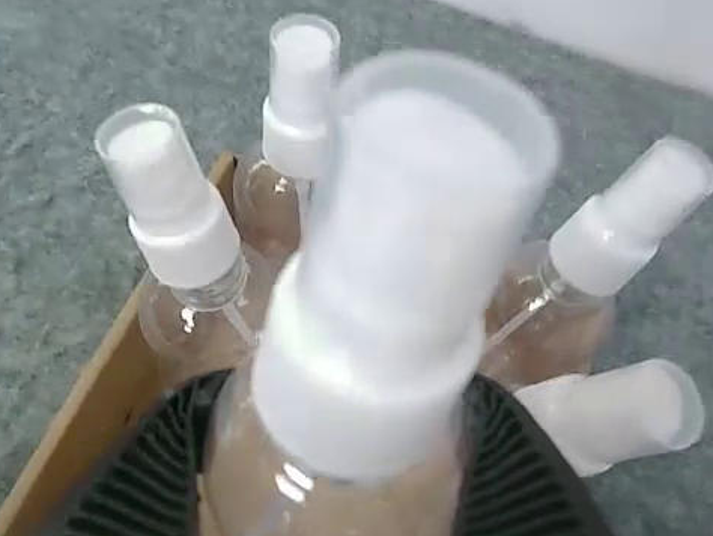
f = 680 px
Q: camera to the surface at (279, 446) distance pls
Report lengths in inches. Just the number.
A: 4.3
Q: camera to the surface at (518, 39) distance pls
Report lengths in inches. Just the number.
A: 15.6
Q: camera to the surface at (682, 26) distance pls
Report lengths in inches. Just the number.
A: 14.1
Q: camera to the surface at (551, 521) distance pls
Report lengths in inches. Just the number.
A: 3.6
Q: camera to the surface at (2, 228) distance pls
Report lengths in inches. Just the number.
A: 12.1
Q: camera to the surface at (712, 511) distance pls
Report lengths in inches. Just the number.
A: 10.9
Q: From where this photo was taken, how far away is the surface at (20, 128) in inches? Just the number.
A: 13.2
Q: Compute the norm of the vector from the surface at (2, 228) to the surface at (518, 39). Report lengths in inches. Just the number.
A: 11.5
